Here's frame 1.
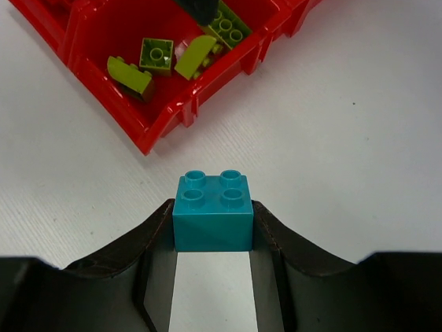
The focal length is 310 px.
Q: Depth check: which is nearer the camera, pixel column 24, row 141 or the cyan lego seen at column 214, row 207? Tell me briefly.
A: The cyan lego seen at column 214, row 207.
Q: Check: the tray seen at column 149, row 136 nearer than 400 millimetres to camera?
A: yes
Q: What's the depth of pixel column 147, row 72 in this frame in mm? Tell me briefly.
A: About 298 millimetres from the camera.
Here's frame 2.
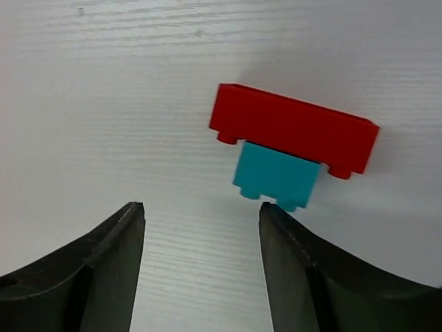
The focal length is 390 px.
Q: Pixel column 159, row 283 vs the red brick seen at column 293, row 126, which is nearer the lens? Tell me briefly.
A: Going with the red brick seen at column 293, row 126.
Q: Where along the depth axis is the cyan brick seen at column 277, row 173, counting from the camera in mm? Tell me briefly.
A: Looks like 161 millimetres.
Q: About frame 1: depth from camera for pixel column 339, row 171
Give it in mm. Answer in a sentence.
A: I'd estimate 327 millimetres.
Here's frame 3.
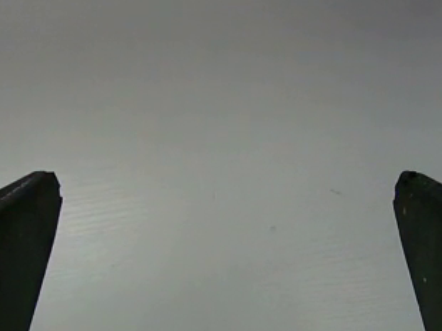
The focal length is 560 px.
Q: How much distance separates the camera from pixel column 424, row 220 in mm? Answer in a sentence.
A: The depth is 129 millimetres.
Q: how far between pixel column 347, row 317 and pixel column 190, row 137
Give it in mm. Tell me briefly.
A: Roughly 167 millimetres.
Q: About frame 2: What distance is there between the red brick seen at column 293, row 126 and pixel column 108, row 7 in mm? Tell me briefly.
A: 112 millimetres or so.
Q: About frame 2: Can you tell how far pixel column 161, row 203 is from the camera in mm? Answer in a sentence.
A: I'd estimate 206 millimetres.
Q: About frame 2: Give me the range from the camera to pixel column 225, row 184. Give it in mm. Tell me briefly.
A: Around 195 millimetres.
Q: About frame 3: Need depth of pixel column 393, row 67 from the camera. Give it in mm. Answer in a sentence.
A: I'd say 432 millimetres.
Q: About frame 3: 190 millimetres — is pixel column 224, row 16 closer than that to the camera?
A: no
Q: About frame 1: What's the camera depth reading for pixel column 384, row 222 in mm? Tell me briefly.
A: Roughly 322 millimetres from the viewpoint.
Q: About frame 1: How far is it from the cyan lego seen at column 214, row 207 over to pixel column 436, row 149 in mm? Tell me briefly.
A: Around 322 millimetres, point to point.
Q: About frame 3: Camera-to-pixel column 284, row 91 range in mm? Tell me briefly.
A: 431 millimetres, roughly.
